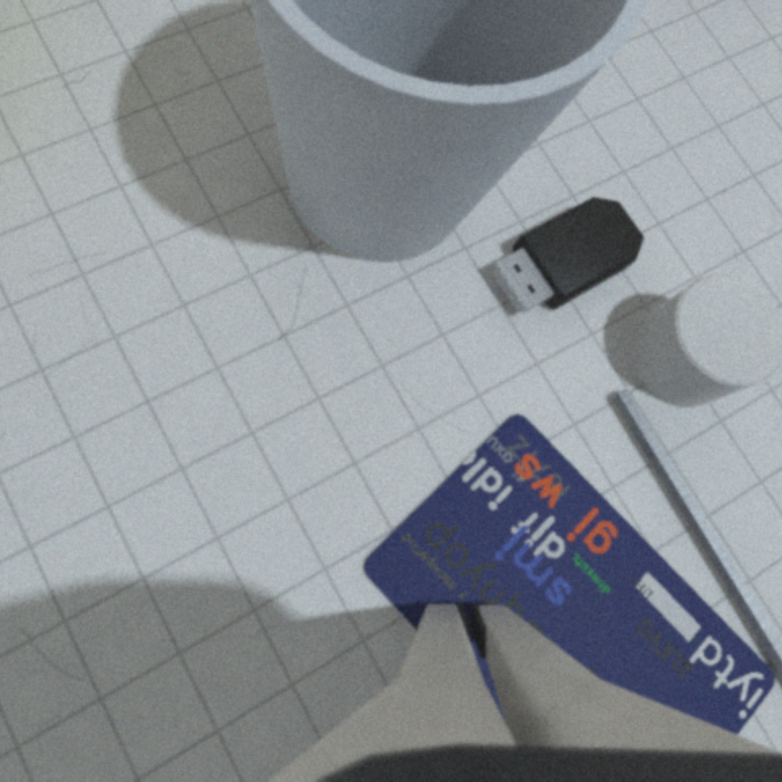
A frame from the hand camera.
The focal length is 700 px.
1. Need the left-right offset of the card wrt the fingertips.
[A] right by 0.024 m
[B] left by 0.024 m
A
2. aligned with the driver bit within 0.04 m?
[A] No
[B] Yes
A
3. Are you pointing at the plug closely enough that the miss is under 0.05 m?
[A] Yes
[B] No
B
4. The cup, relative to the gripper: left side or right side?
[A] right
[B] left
B
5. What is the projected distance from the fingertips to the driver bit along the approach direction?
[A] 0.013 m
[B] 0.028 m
A
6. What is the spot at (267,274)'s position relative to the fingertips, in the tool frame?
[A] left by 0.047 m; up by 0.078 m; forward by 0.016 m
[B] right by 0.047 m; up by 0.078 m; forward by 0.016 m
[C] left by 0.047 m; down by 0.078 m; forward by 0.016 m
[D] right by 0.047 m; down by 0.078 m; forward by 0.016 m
A
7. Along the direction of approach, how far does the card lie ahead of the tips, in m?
0.009 m.
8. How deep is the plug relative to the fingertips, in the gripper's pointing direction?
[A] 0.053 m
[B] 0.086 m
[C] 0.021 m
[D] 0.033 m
C
